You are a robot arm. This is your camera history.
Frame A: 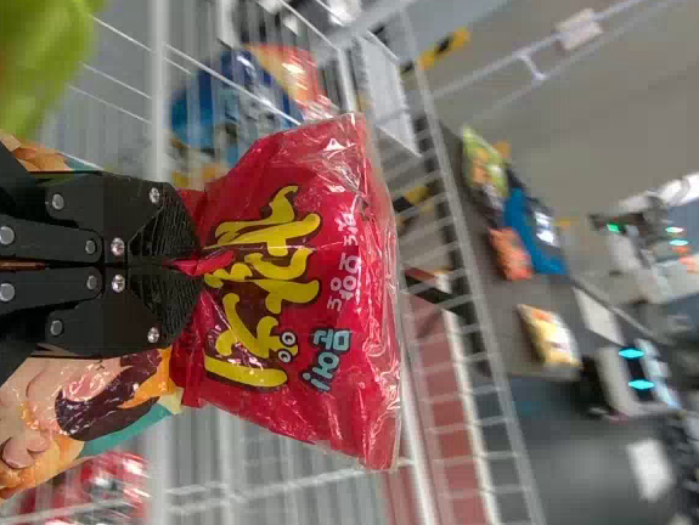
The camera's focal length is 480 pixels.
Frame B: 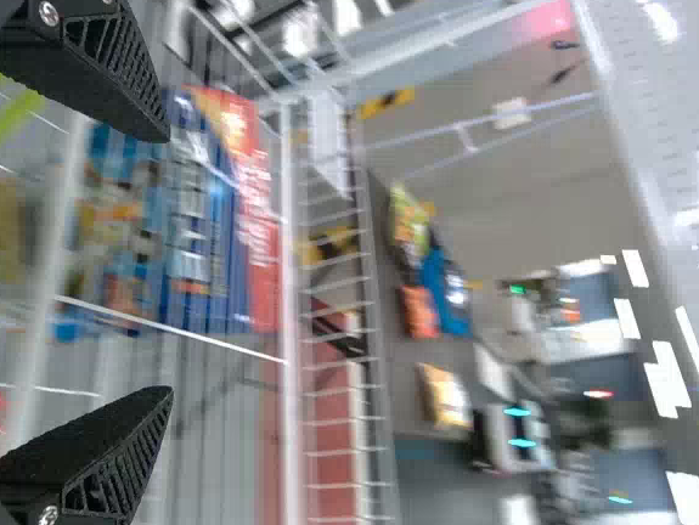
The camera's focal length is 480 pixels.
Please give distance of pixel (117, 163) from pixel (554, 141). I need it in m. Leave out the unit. 1.60
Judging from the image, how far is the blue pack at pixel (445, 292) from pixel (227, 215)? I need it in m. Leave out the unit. 1.26
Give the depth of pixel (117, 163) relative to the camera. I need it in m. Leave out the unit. 0.49
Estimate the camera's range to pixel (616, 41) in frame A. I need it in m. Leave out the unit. 1.58
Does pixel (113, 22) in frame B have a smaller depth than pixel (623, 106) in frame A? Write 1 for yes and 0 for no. 1
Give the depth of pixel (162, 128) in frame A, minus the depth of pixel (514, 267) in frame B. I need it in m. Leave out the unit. -1.91
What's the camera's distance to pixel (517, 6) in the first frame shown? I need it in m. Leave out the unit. 1.83
